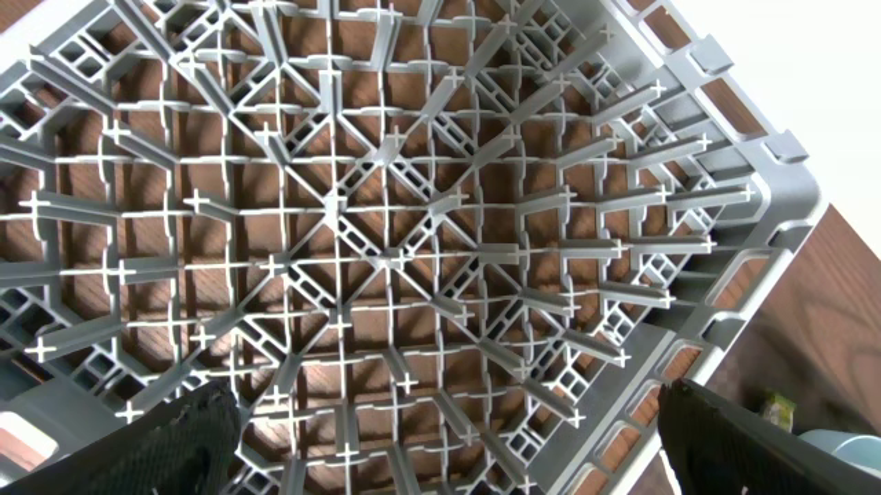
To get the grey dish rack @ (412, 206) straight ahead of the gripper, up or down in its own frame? Down
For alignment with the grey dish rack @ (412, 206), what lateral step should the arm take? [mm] Left by 26 millimetres
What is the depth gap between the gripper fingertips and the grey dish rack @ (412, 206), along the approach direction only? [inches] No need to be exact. Approximately 10 inches
